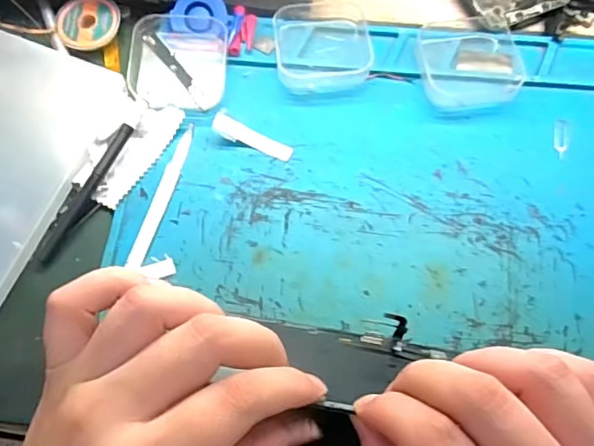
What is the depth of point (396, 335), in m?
0.271
